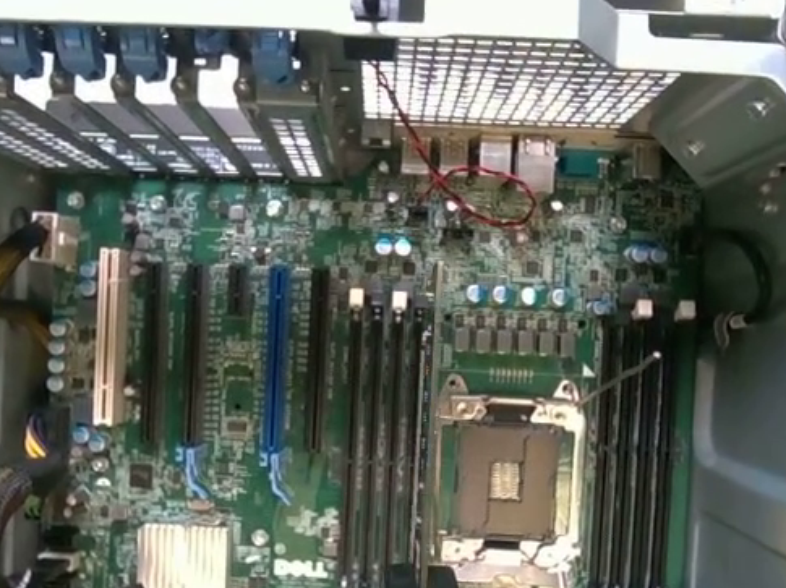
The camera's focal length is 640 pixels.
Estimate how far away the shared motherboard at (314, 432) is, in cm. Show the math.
Physical span ≈ 30.6 cm
Edges: (71, 448), (687, 409)
Apparent span = √((687 - 71)² + (448 - 409)²) = 617 px
Distance from the camera = focal length · physical span / apparent span = 640 · 30.6 / 617 = 31.7 cm
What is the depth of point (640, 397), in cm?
31.6
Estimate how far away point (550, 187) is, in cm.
28.8
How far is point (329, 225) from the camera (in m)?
0.320
